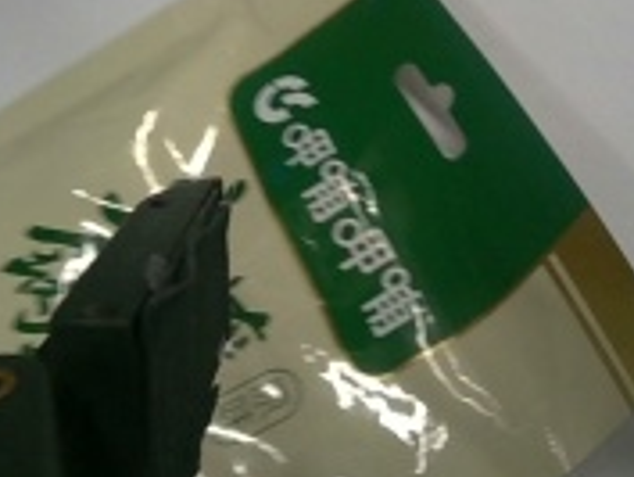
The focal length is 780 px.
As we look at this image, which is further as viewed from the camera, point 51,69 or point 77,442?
point 51,69

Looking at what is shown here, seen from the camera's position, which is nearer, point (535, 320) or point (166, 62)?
point (535, 320)

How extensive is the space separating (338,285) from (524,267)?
1.27 inches

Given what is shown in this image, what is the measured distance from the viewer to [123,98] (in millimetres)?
172

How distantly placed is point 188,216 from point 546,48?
0.090m

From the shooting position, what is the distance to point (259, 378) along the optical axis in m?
0.133

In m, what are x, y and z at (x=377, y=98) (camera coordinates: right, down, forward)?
(0.012, -0.027, 0.146)

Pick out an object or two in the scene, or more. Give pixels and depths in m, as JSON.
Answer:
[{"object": "packet", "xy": [402, 195], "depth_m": 0.136}]

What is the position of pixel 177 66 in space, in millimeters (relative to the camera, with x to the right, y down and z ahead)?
(-30, -38, 172)

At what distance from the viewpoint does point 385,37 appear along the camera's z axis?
0.151m

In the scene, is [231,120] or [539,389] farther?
[231,120]

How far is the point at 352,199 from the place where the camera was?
14.0 centimetres

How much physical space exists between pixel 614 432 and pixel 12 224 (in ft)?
0.394

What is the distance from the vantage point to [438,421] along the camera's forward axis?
0.395 feet

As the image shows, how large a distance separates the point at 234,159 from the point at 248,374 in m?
0.044

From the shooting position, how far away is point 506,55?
0.151 m

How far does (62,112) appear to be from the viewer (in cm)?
17.7

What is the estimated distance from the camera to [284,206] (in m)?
0.146
